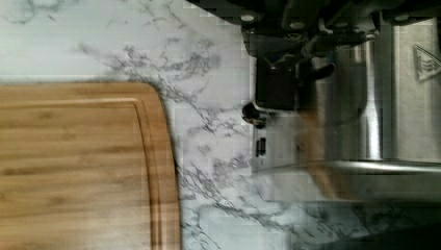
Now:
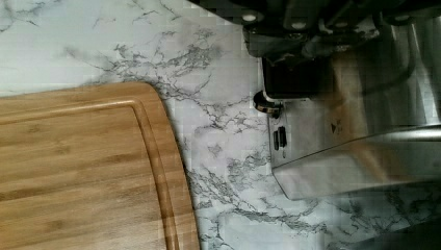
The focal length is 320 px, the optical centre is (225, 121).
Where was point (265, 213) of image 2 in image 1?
[242, 209]
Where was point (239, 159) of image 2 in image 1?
[225, 160]
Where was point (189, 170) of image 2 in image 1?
[179, 165]
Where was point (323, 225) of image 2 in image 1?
[292, 226]
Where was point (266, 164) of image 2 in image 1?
[248, 167]
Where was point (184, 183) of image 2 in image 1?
[173, 177]
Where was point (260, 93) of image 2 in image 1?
[249, 104]
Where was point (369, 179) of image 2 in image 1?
[323, 195]
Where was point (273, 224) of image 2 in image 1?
[247, 220]
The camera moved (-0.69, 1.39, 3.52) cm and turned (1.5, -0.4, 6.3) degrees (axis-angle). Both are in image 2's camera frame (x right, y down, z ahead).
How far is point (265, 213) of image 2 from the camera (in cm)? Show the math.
Same point in image 1: (242, 209)
Lens distortion: small
Corrected for the turn = (242, 209) rotated by (-1.5, 0.4, -6.3) degrees = (254, 216)
Disparity in x = 254 - 265 = -11 px
Pixels from centre = 254 - 225 = 29 px
Depth = (focal length × move right - pixels from centre × move ahead) / disparity = (320 × (-0.69) - 29 × 3.52) / (-11) = (-220.8 - 102.08) / (-11) = -322.88 / (-11) = 29.4 cm
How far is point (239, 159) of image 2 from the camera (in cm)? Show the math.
Same point in image 1: (225, 160)
Lens distortion: small
Corrected for the turn = (225, 160) rotated by (-1.5, 0.4, -6.3) degrees = (232, 168)
Disparity in y = 168 - 159 = 9 px, too small to triangulate
Depth ≈ 30.2 cm
